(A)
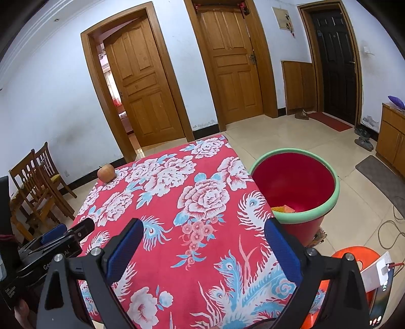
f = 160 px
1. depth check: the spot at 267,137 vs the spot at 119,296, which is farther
That's the spot at 267,137.
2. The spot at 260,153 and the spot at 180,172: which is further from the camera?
The farther one is the spot at 260,153.
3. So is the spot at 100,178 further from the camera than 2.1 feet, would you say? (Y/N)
N
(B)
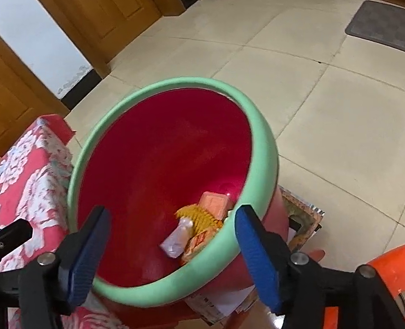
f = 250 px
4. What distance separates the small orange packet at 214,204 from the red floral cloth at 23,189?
The distance is about 1.0 feet.
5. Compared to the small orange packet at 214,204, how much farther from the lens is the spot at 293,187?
My estimate is 1.0 feet.
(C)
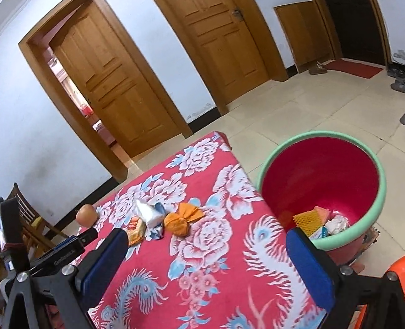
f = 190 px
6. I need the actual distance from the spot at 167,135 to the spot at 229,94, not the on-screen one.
The distance is about 2.8 feet.
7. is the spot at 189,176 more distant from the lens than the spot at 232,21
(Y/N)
N
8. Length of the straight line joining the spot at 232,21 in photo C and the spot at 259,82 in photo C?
My estimate is 2.8 feet.
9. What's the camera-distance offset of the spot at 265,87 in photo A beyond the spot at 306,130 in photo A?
About 1.2 feet further away.
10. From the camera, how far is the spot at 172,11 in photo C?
The depth is 4.7 feet.
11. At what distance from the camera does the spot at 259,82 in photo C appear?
7.2 feet or so.
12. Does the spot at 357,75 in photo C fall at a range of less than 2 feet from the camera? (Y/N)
N
